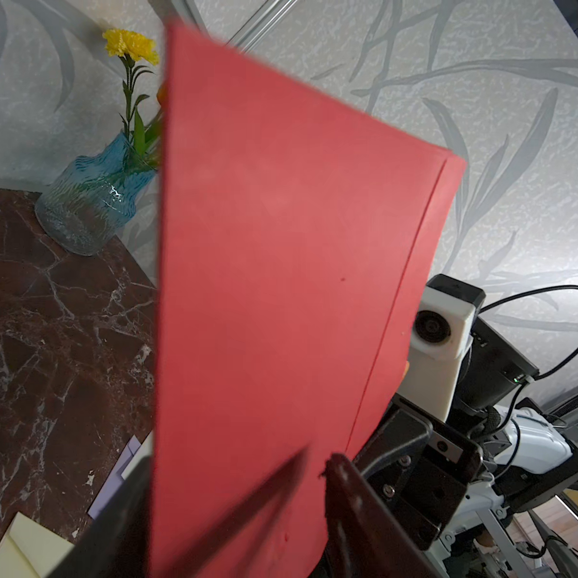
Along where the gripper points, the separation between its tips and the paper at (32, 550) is 89 millimetres.
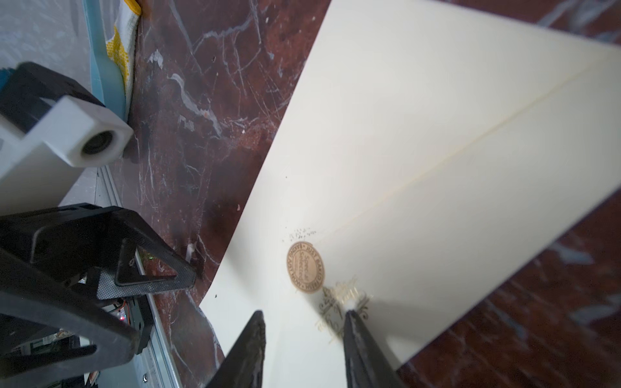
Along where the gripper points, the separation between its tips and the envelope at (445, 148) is 10 millimetres.
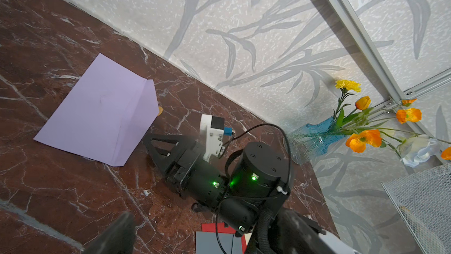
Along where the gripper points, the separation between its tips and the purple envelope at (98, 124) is 216 millimetres.
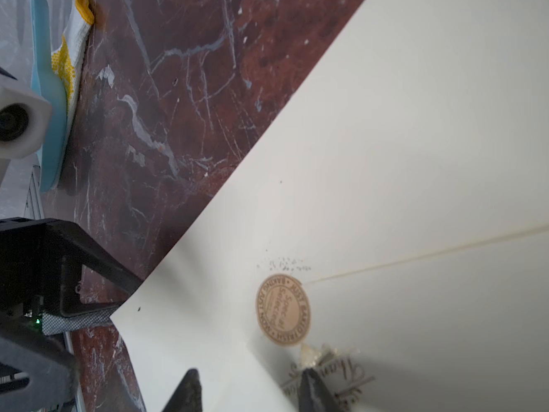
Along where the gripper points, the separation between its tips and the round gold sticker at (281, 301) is 20 millimetres.
